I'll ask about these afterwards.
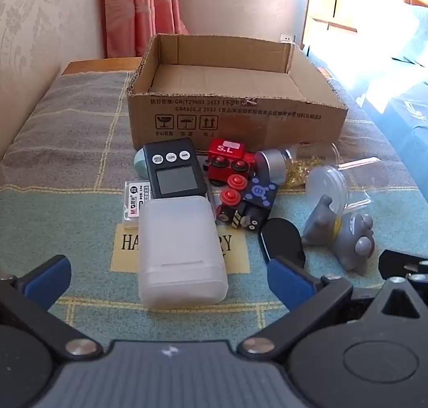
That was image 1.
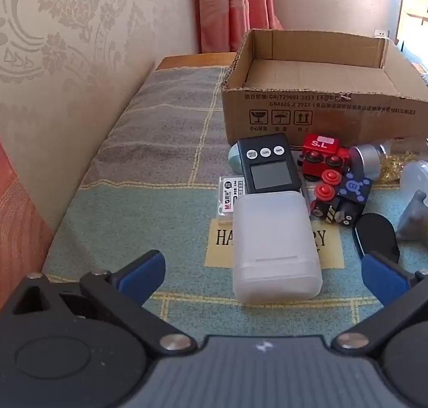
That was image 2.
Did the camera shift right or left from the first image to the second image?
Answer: Left.
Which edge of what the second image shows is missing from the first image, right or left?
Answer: Left.
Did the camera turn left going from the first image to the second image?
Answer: Yes.
